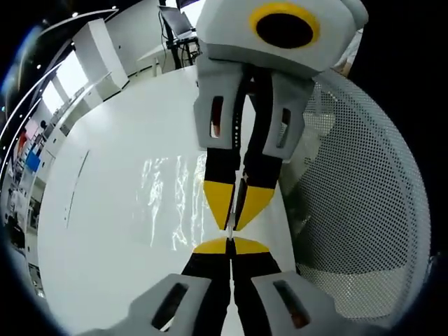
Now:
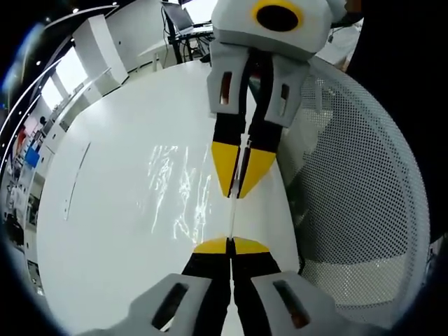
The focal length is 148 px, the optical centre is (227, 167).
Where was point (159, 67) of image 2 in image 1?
[158, 72]
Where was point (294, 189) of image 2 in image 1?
[293, 197]
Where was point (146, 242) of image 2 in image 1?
[144, 251]
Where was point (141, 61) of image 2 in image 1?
[140, 66]
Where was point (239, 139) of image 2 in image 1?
moved
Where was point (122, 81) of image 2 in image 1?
[122, 86]
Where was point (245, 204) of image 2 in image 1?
hidden
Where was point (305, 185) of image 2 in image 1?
[304, 194]
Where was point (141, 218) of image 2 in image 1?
[138, 227]
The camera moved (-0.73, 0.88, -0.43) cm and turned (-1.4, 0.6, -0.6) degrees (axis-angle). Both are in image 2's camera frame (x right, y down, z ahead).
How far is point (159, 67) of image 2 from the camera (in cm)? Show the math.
In image 1: (158, 72)
Lens distortion: too large to triangulate
Depth by eye ≈ 221.5 cm
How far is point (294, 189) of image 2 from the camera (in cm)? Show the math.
In image 1: (293, 197)
Lens distortion: too large to triangulate
Depth by eye ≈ 22.9 cm
